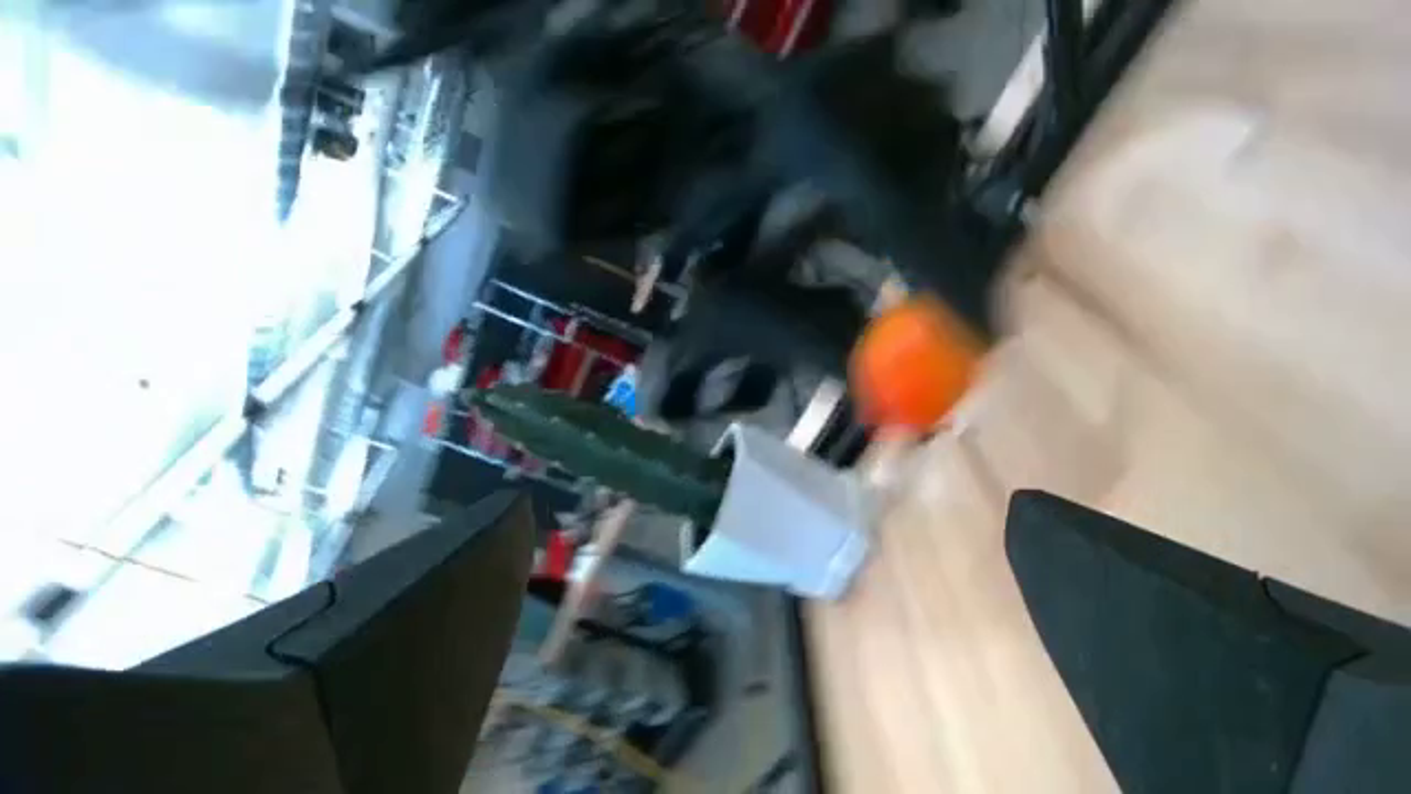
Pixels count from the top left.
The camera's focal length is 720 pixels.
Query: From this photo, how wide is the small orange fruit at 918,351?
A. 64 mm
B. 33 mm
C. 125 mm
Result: B
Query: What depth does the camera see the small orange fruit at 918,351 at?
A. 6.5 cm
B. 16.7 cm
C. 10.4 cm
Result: B
